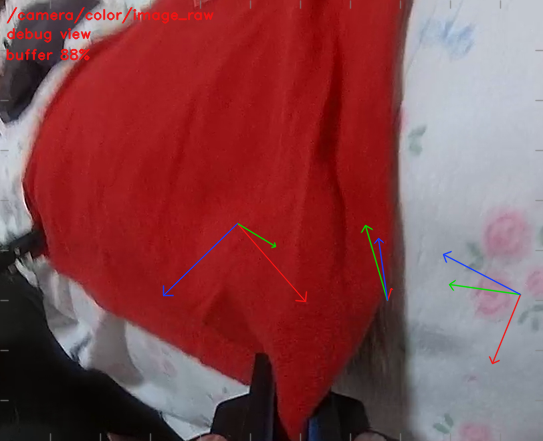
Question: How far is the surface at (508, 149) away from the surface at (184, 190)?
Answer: Just about 11.6 cm.

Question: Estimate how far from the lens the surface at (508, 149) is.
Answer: Approximately 8.6 cm.

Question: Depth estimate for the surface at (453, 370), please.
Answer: About 9.6 cm from the camera.

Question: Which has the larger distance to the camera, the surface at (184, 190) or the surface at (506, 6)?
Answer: The surface at (184, 190) sits farther back.

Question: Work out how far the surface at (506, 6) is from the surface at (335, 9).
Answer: Around 6.6 cm, point to point.

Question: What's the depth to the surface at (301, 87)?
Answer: I'd say 12.8 cm.

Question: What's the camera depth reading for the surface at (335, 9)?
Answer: Roughly 14.2 cm.

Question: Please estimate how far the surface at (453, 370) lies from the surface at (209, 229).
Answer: Around 9.3 cm.

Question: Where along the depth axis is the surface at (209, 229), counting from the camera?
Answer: Approximately 14.5 cm.

